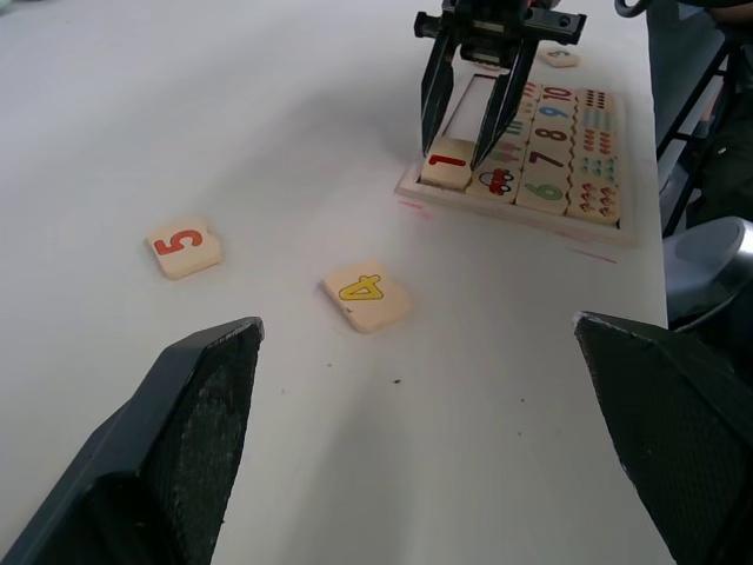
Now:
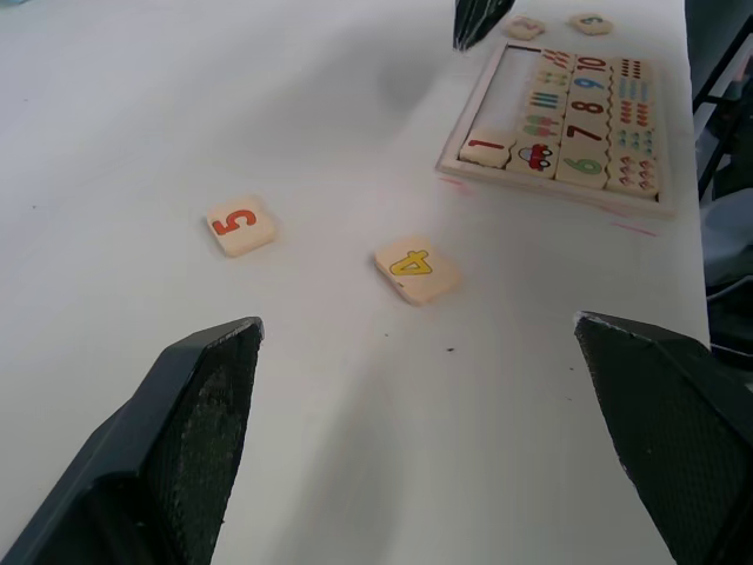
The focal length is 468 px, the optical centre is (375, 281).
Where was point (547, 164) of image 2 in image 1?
[508, 188]
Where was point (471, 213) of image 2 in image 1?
[428, 237]
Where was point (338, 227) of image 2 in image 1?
[288, 250]
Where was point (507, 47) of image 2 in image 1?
[475, 76]
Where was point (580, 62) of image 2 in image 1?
[546, 92]
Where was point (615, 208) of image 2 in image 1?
[577, 234]
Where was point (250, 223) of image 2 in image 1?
[195, 243]
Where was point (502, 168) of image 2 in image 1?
[462, 192]
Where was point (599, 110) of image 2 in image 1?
[562, 137]
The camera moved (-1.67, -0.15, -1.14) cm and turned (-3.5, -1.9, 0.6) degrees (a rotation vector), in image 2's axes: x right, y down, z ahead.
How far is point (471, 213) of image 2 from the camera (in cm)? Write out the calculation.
In image 1: (428, 237)
Lens distortion: small
With the camera's turn undone = (428, 237) rotated by (3.5, 1.9, -0.6) degrees = (444, 207)
Parallax in x = 444 - 471 = -27 px
Pixels from centre = 444 - 375 = 69 px
Depth = (focal length · move right - pixels from centre · move ahead) / parallax = (468 · (-1.67) - 69 · (-1.14)) / (-27) = (-781.56 - (-78.66)) / (-27) = -702.9 / (-27) = 26.0 cm
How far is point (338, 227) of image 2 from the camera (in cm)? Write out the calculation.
In image 1: (288, 250)
Lens distortion: small
With the camera's turn undone = (288, 250) rotated by (3.5, 1.9, -0.6) degrees = (303, 222)
Parallax in x = 303 - 338 = -35 px
Pixels from centre = 303 - 375 = -72 px
Depth = (focal length · move right - pixels from centre · move ahead) / parallax = (468 · (-1.67) - (-72) · (-1.14)) / (-35) = (-781.56 - 82.08) / (-35) = -863.64 / (-35) = 24.7 cm
